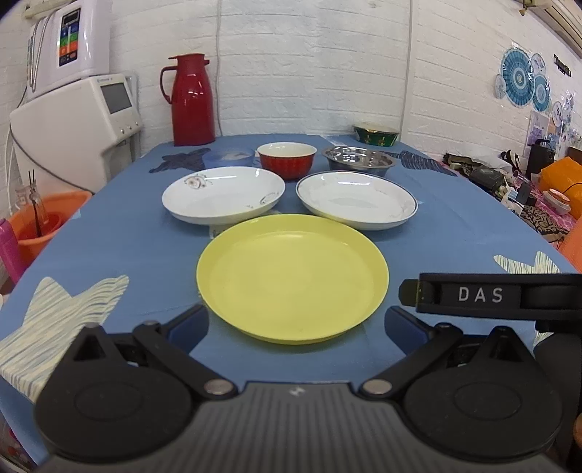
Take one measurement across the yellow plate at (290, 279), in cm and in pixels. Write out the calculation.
Real size: about 17.7 cm
Opposite edges: (196, 279), (388, 279)
Size in pixels = 388 - 196 = 192 px
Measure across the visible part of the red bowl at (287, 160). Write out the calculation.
Real size: about 9.0 cm
Opposite edges: (260, 161), (313, 161)
Size in pixels = 313 - 260 = 53 px
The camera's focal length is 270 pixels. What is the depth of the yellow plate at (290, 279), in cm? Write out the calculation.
Distance = focal length * real size / size in pixels = 270 * 17.7 / 192 = 24.9 cm
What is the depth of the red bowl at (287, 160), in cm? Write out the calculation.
Distance = focal length * real size / size in pixels = 270 * 9.0 / 53 = 45.8 cm
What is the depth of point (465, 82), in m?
0.837
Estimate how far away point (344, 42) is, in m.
0.730
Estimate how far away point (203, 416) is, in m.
0.047
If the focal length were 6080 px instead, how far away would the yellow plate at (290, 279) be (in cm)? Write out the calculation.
Distance = focal length * real size / size in pixels = 6080 * 17.7 / 192 = 560.5 cm
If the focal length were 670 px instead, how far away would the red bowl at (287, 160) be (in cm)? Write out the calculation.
Distance = focal length * real size / size in pixels = 670 * 9.0 / 53 = 113.8 cm
